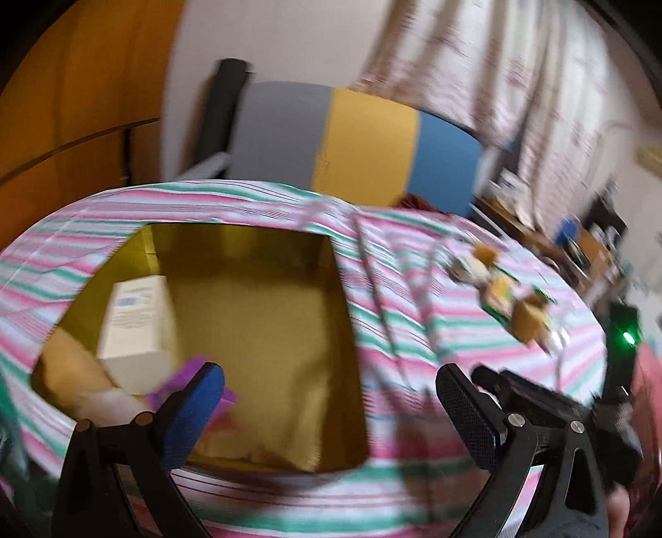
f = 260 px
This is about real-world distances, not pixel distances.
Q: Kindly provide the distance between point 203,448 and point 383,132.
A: Looks like 1.094 metres.
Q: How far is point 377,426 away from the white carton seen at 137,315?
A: Somewhere around 0.214 metres.
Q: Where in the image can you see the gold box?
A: 248,236
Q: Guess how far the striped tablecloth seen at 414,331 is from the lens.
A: I'd estimate 0.285 metres.
